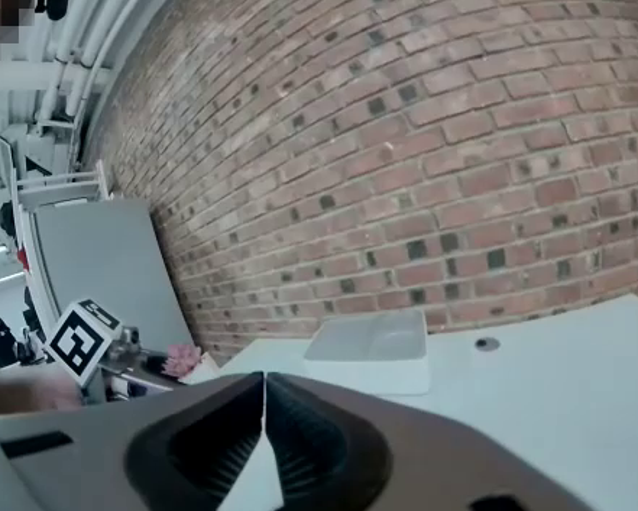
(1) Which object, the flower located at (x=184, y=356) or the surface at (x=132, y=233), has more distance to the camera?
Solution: The surface at (x=132, y=233) is further.
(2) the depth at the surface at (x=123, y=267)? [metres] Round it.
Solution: 0.66 m or so.
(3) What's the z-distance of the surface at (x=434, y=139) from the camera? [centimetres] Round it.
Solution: I'd estimate 45 cm.
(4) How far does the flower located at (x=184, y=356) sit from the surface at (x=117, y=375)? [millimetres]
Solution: My estimate is 79 mm.
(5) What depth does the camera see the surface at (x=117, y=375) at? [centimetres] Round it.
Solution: That's 14 cm.
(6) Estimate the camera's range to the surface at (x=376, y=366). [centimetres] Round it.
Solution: 38 cm from the camera.
